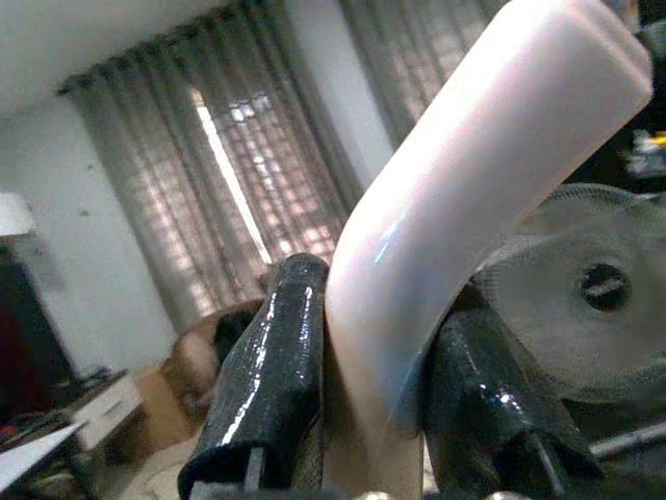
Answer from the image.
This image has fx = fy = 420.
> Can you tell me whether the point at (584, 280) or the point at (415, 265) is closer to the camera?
the point at (415, 265)
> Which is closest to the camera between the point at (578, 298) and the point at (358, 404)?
the point at (358, 404)
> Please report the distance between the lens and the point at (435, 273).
6.5 centimeters
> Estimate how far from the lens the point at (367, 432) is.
7.1 centimeters
